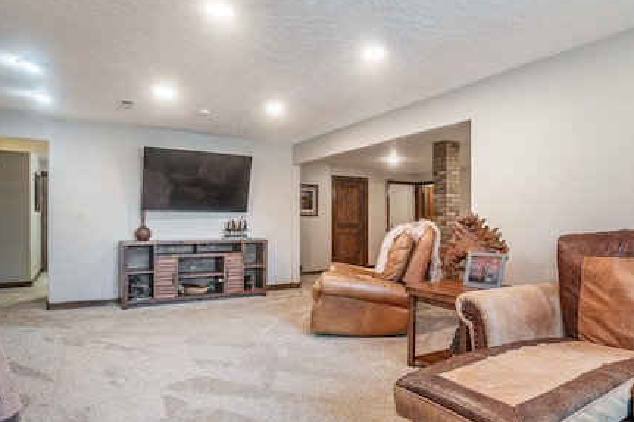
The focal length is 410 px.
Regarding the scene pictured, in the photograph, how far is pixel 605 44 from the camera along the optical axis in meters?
2.50

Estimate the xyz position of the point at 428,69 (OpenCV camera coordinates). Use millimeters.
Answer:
(908, -1126, 3195)

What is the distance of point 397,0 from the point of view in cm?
223

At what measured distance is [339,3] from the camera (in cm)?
231

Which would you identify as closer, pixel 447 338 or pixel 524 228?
pixel 524 228

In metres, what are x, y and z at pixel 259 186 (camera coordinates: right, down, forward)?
(-0.83, -0.38, 6.46)

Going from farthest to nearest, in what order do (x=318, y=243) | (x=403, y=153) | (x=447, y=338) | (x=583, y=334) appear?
(x=318, y=243)
(x=403, y=153)
(x=447, y=338)
(x=583, y=334)

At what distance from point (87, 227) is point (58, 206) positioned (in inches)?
15.2

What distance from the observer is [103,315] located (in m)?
4.92

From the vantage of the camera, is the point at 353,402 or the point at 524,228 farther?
the point at 524,228

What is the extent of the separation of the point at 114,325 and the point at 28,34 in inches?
107

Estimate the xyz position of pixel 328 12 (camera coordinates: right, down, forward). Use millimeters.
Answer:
(86, -1149, 2415)

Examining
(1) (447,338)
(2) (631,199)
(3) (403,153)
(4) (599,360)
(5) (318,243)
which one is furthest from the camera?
(5) (318,243)

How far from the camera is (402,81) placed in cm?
350

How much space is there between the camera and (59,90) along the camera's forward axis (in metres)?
4.24

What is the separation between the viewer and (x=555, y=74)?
9.21 feet

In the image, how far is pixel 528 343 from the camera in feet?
6.31

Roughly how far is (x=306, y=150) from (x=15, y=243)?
5.07 m

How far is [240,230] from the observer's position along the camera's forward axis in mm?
6223

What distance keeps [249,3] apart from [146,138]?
3.92 meters

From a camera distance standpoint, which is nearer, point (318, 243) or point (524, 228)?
point (524, 228)

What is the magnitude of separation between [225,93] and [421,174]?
19.1 ft

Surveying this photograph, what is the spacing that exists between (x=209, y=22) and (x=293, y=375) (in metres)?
2.32
